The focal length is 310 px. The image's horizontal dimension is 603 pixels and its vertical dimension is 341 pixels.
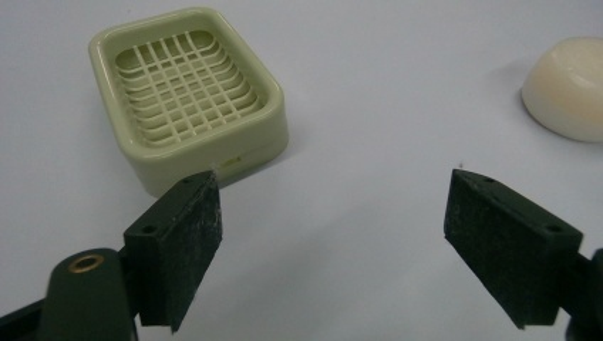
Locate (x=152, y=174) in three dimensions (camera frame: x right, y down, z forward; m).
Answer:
(-0.070, 0.002, 0.145)

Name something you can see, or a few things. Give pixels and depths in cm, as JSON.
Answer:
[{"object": "dish", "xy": [189, 93], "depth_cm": 18.4}, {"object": "bar", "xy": [569, 88], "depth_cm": 17.3}]

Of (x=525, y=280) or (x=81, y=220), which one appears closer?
(x=525, y=280)

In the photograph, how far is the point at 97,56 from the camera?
0.591ft

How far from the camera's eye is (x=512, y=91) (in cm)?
21.5

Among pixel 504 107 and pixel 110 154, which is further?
pixel 504 107

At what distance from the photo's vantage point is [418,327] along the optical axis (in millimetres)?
128

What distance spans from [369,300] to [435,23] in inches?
9.50

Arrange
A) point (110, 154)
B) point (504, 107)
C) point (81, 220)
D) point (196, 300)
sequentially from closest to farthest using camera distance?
point (196, 300), point (81, 220), point (110, 154), point (504, 107)

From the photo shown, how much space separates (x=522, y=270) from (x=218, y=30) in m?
0.20

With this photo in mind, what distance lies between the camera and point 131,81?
18.9cm

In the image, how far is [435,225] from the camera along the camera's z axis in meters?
0.15

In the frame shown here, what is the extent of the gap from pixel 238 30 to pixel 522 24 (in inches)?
9.65

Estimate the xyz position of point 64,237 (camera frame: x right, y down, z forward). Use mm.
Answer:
(-115, 33, 149)

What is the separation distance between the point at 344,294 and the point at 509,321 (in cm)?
7.0

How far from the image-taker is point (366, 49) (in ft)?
0.79

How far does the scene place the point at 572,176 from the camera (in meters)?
0.17

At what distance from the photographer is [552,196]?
166 mm
